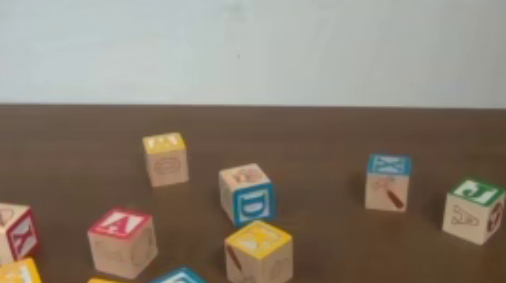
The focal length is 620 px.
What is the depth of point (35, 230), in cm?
41.9
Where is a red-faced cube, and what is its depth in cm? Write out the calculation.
Pixel: (120, 234)
Edge pixels: (92, 248), (154, 239)
Span in the image = √((154 − 92)² + (248 − 239)²) = 63 px
True span ≈ 3.9 cm
Distance = focal length × true span ÷ span in the image = 620 × 3.9 ÷ 63 = 38.4 cm
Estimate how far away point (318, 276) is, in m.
0.39
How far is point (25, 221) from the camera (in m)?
0.41
